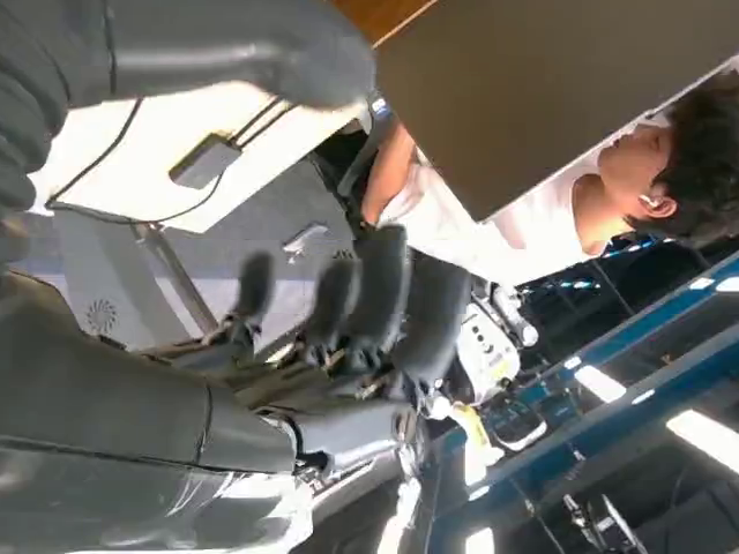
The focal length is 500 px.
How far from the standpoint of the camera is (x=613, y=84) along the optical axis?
0.33 meters

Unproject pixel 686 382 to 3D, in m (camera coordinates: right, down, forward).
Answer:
(1.972, 0.658, 3.075)

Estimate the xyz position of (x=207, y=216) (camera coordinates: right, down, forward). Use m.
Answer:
(-0.218, -0.081, 0.671)

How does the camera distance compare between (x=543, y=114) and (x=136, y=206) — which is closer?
(x=543, y=114)

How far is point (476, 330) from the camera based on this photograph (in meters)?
2.09

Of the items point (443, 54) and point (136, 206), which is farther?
point (136, 206)

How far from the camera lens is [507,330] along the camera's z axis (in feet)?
7.08

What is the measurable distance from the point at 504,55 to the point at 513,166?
9.3 cm

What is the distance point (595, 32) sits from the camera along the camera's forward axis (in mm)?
347

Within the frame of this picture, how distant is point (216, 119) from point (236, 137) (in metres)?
0.04

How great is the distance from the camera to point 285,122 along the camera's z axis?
579 millimetres

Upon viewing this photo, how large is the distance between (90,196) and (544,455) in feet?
10.73

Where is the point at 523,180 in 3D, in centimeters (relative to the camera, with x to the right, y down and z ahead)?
(10.3, -6.4, 33.3)

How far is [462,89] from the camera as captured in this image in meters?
0.37

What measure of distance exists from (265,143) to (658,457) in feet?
10.05

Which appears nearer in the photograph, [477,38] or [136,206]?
[477,38]

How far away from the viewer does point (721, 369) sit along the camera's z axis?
3.04 metres

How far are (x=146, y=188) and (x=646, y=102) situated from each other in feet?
1.52

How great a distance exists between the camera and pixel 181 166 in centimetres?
52.1

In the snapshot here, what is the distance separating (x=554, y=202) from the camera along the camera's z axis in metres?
0.91

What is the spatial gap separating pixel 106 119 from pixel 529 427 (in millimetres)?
2107
